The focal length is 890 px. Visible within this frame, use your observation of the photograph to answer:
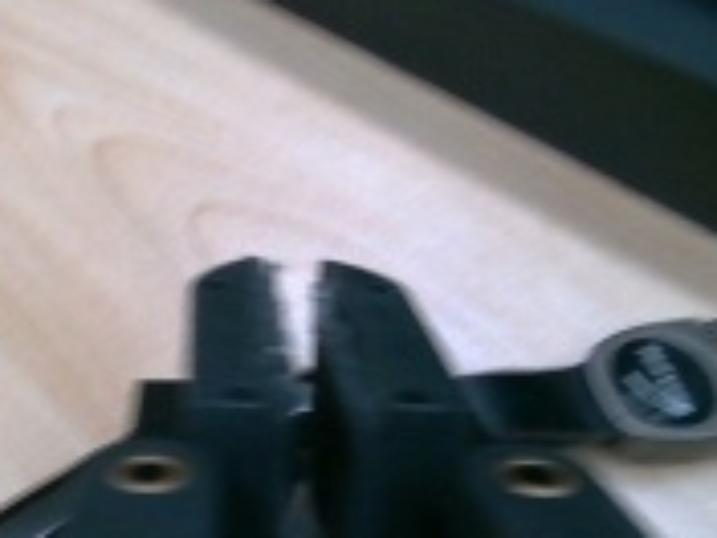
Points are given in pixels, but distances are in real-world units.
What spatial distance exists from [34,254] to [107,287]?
0.058 ft

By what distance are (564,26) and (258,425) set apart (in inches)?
4.20

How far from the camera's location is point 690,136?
15.7 centimetres

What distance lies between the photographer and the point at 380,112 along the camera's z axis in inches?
7.39

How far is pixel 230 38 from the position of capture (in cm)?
20.2

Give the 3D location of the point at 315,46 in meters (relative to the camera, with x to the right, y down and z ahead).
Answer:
(-0.010, -0.049, 0.200)

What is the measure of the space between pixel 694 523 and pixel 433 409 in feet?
0.243

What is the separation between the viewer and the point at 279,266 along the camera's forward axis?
16.2 centimetres

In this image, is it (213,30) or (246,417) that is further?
(213,30)

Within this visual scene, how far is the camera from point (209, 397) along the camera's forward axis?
0.079 meters

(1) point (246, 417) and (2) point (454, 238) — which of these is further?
(2) point (454, 238)

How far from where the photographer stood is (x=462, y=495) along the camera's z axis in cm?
7.3

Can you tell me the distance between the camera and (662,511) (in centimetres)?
13.6

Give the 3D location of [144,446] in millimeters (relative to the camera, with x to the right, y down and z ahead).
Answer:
(-18, 15, 73)

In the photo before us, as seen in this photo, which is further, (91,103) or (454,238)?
(91,103)

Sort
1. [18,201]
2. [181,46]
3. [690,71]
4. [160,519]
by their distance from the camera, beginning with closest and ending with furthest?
[160,519] → [690,71] → [18,201] → [181,46]

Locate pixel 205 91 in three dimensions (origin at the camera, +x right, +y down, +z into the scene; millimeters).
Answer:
(-34, -38, 191)

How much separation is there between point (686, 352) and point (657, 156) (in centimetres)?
3.7

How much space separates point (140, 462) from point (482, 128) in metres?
0.128

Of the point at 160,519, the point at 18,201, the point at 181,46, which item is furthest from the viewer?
the point at 181,46

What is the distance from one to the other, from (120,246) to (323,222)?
0.039 m

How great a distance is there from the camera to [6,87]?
0.192 m

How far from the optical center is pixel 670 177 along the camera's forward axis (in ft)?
0.540
